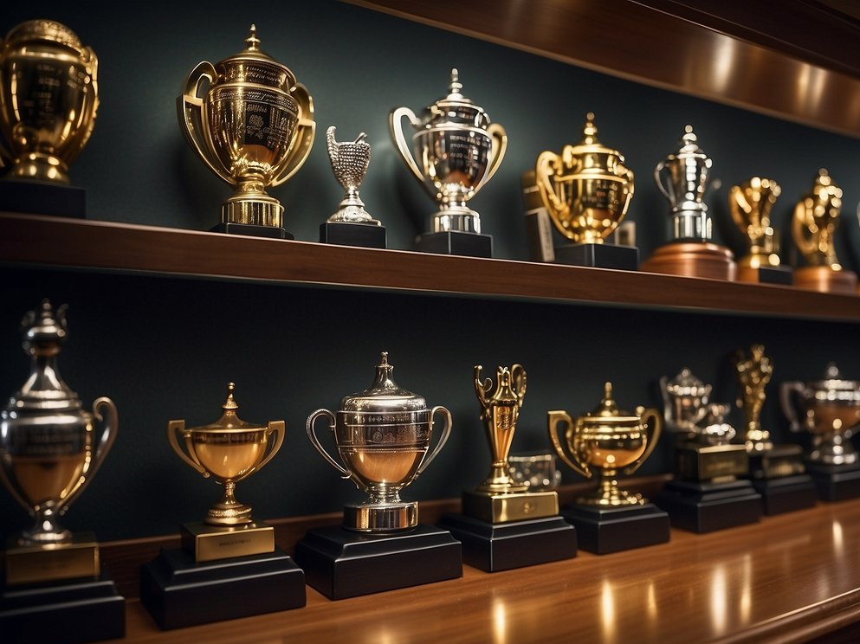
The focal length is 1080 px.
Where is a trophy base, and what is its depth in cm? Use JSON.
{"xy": [378, 561], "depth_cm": 121.5}
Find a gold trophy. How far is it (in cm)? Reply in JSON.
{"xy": [248, 132], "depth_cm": 120.2}
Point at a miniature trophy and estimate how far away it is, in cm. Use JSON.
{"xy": [223, 533], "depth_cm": 115.0}
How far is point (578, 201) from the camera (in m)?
1.468
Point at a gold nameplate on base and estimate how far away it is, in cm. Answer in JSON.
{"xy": [226, 541], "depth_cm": 115.1}
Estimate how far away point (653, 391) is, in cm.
172.4
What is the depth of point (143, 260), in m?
1.070
